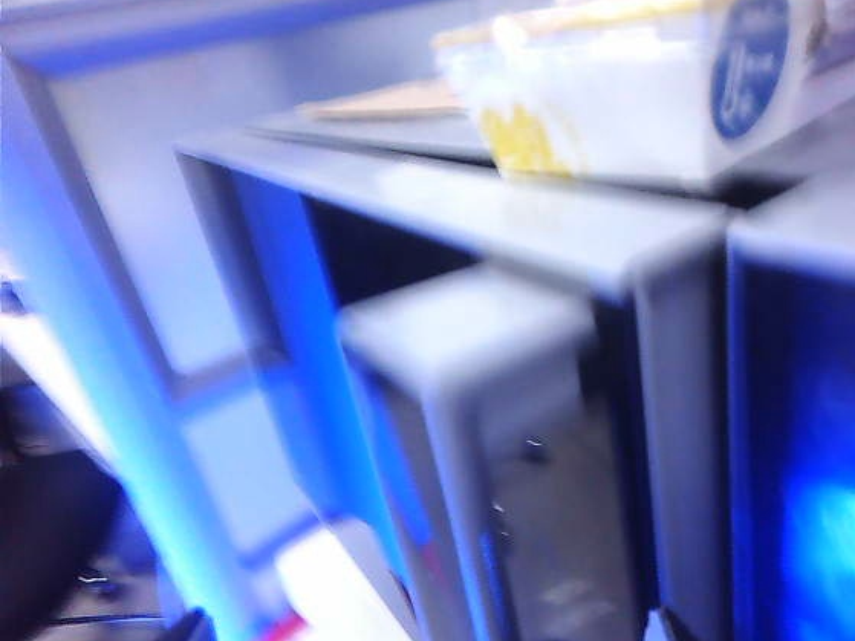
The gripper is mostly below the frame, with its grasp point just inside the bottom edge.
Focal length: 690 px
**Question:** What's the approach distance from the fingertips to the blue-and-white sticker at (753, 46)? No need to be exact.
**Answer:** 8 cm

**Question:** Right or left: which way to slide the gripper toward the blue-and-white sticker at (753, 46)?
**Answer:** right

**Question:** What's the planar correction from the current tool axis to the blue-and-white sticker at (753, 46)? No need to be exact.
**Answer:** 5 cm to the right and 6 cm up

